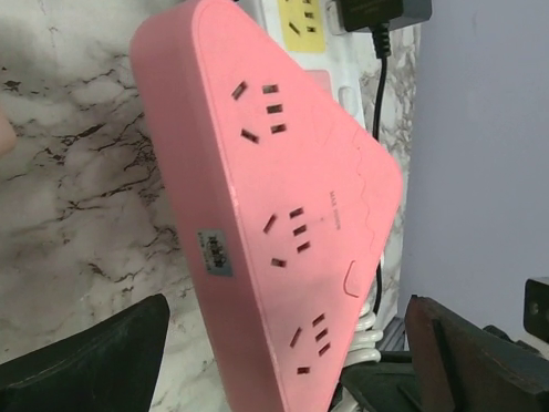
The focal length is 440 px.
(1) Could you estimate how far the black adapter is from the camera?
A: 14.5 cm
B: 21.0 cm
Solution: B
(2) Is the black adapter sitting left or right of the fingertips?
A: left
B: right
Solution: B
(3) how far in front of the tool tip is the pink power strip, along the approach
Solution: 2.3 cm
(4) What's the left-right separation from the fingertips to the pink power strip?
Solution: Left by 0.1 cm
